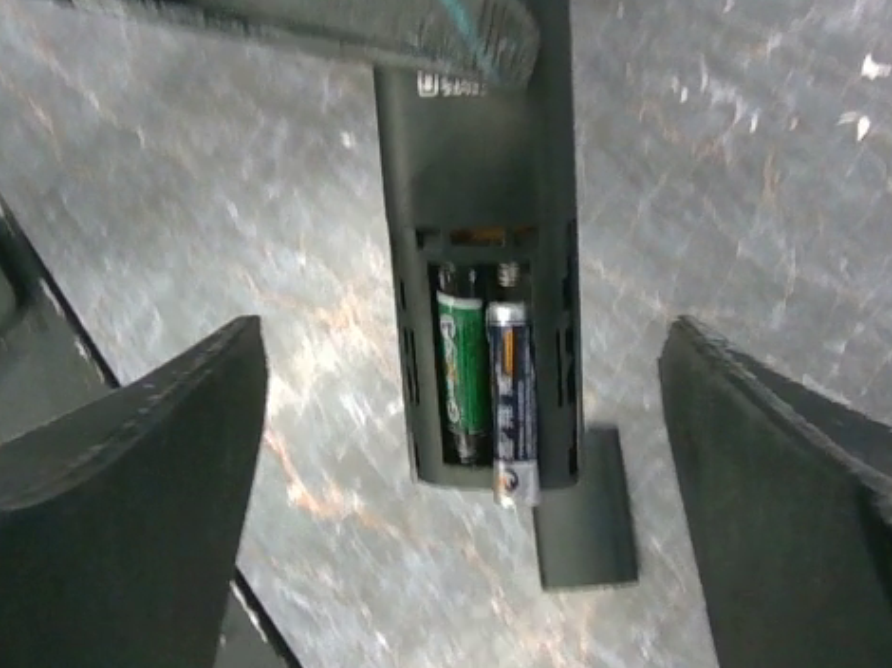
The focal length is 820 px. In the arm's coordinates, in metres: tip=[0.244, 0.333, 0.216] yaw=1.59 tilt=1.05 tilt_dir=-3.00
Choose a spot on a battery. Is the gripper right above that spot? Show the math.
Battery: pixel (507, 312)
Spot straight below the gripper: (484, 335)
Gap right in the image ≈ 0.004 m
Gap up in the image ≈ 0.004 m
Image right, in the arm's axes = (cos(yaw), sin(yaw)) = (cos(1.59), sin(1.59)) = (-0.019, 1.000)
Image up, in the arm's axes = (-sin(yaw), cos(yaw)) = (-1.000, -0.019)
Move = gap right × image right + gap up × image up = 0.004 × (-0.019, 1.000) + 0.004 × (-1.000, -0.019) = (-0.004, 0.004) m
New position = tip + move = (0.244, 0.333) + (-0.004, 0.004) = (0.240, 0.337) m
Distance to move = √((-0.004)² + 0.004²) = 0.006 m
Lined up (within 0.02 m)? 0.006 < 0.02, so yes
